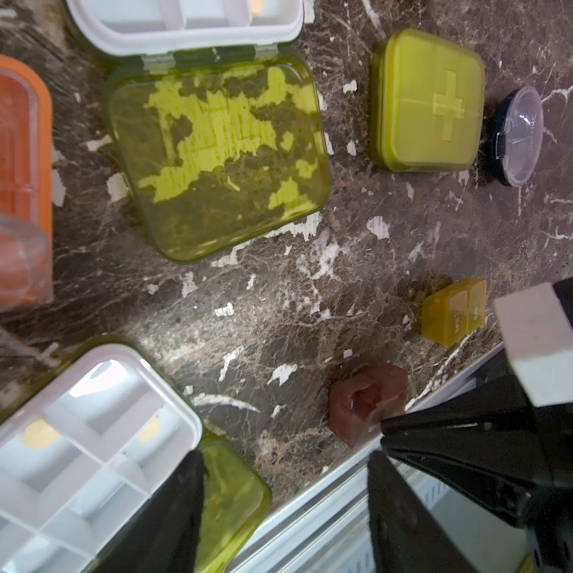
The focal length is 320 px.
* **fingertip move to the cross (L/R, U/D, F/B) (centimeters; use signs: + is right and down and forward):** 10.2, -9.2, 16.5
